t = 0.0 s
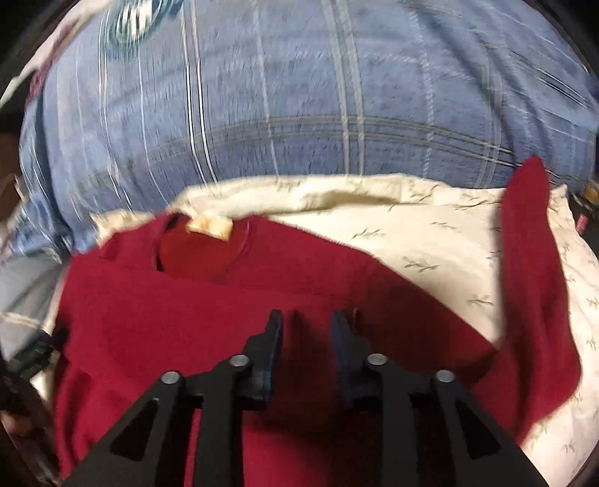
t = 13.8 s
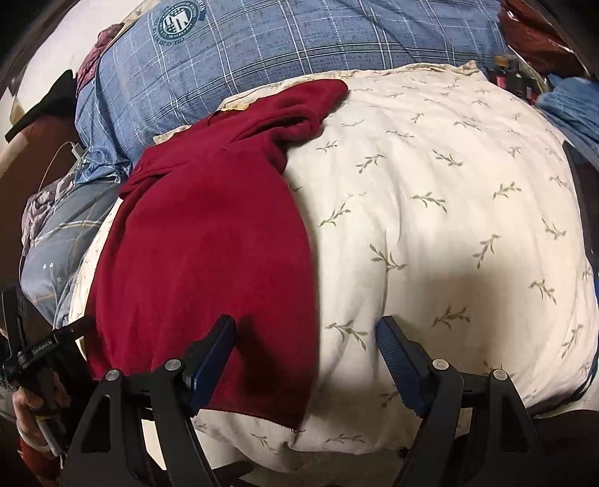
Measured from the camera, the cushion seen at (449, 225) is 4.6 inches away.
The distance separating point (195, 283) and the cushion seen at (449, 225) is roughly 6.6 inches.
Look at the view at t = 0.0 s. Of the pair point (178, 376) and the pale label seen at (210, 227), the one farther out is the pale label seen at (210, 227).
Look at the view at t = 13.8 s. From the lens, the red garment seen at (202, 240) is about 6.4 inches away.
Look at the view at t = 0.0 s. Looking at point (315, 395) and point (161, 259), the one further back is point (161, 259).
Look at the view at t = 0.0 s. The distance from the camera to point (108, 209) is 10.2 inches.
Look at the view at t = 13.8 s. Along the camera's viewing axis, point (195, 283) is 5.7 inches out.
